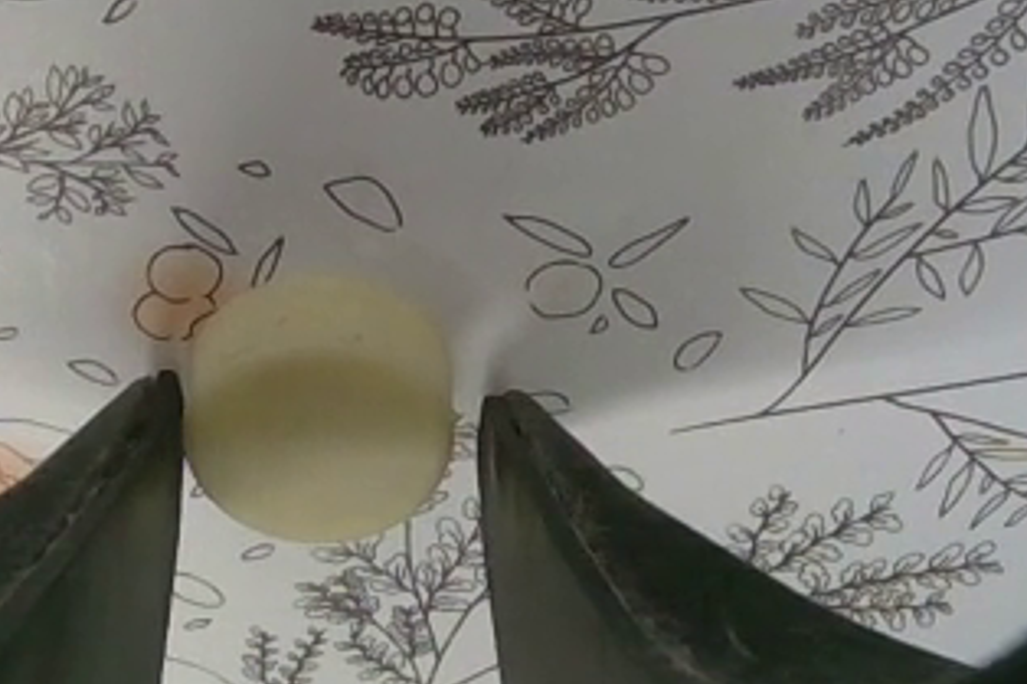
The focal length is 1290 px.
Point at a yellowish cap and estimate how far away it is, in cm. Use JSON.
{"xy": [322, 407], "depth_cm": 13.7}
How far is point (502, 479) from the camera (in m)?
0.128
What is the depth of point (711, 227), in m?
0.136
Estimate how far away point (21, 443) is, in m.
0.156
